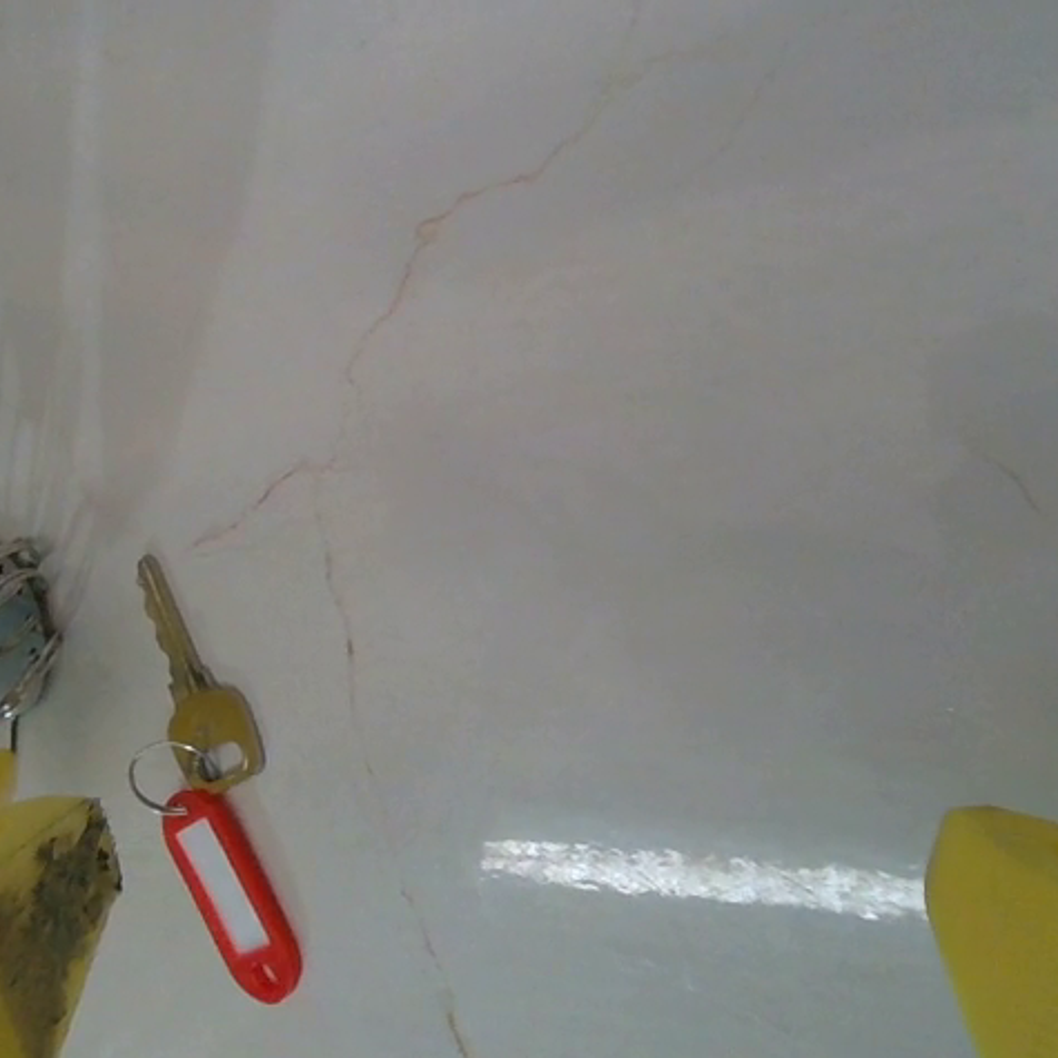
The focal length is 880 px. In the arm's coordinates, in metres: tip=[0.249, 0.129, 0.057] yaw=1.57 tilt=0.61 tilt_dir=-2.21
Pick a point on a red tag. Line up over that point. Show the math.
Red tag: pixel (208, 843)
Spot straight below the gripper: (668, 719)
Error right in the picture ~ -0.101 m
Error up in the picture ~ -0.045 m
Picture right, in the arm's axes = (cos(yaw), sin(yaw)) = (cos(1.57), sin(1.57)) = (0.001, 1.000)
Picture up, in the arm's axes = (-sin(yaw), cos(yaw)) = (-1.000, 0.001)
Move = error right * picture right + error up * picture up = -0.101 * (0.001, 1.000) + (-0.045) * (-1.000, 0.001) = (0.045, -0.101) m
New position = tip + move = (0.249, 0.129) + (0.045, -0.101) = (0.294, 0.028) m
Length of the move = sqrt(0.045**2 + (-0.101)**2) = 0.111 m
Already lined up (within 0.02 m)? 0.111 >= 0.02, so no
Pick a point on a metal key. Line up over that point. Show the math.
Metal key: pixel (212, 718)
Spot straight below the gripper: (668, 719)
Error right in the picture ~ -0.099 m
Error up in the picture ~ -0.017 m
Picture right, in the arm's axes = (cos(yaw), sin(yaw)) = (cos(1.57), sin(1.57)) = (0.001, 1.000)
Picture up, in the arm's axes = (-sin(yaw), cos(yaw)) = (-1.000, 0.001)
Move = error right * picture right + error up * picture up = -0.099 * (0.001, 1.000) + (-0.017) * (-1.000, 0.001) = (0.017, -0.099) m
New position = tip + move = (0.249, 0.129) + (0.017, -0.099) = (0.266, 0.030) m
Length of the move = sqrt(0.017**2 + (-0.099)**2) = 0.100 m
Already lined up (within 0.02 m)? 0.100 >= 0.02, so no
